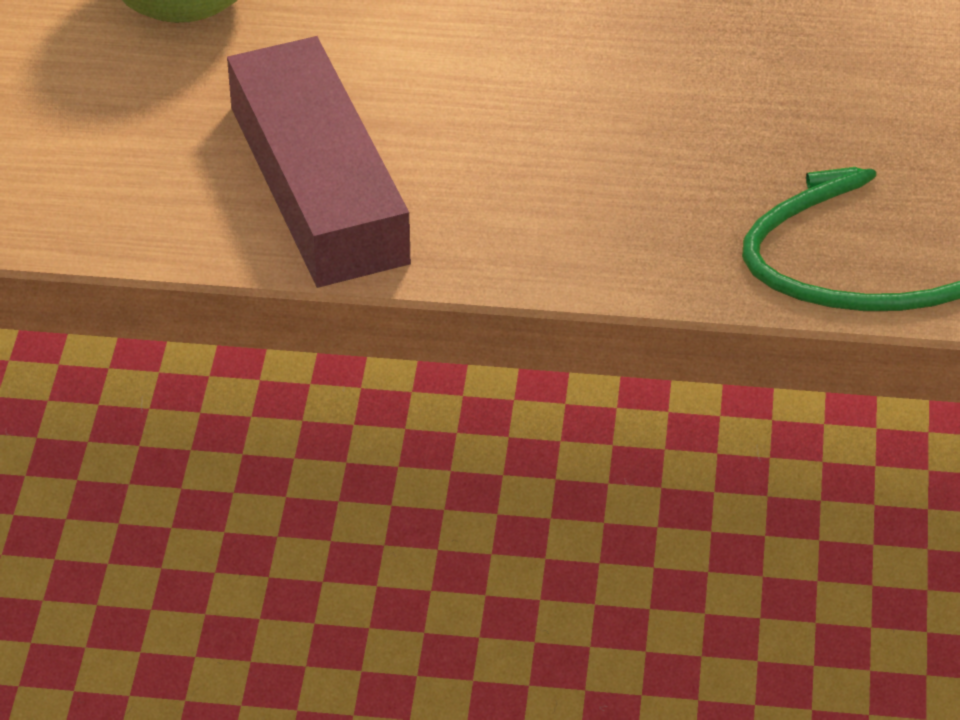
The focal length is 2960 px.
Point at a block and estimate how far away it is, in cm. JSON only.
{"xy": [319, 162], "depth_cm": 103.0}
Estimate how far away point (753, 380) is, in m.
1.022
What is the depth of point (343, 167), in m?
1.028
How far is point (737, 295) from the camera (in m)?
1.017
